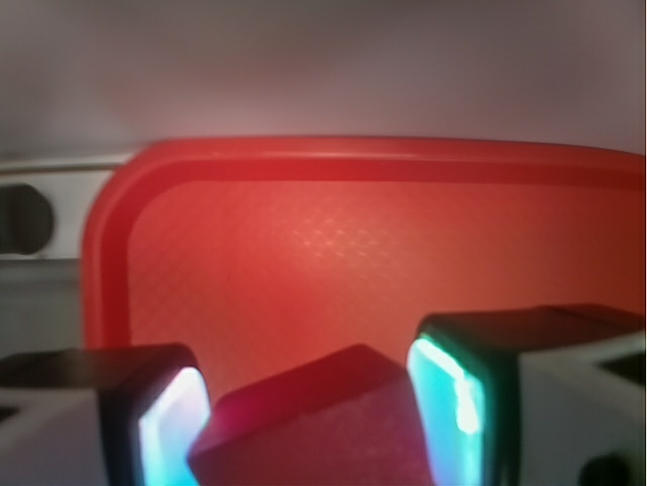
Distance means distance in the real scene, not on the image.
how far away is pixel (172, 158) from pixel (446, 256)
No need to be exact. 6 inches
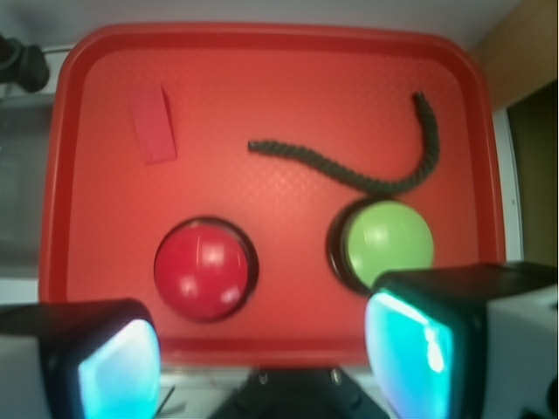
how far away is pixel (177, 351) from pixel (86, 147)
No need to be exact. 8 inches
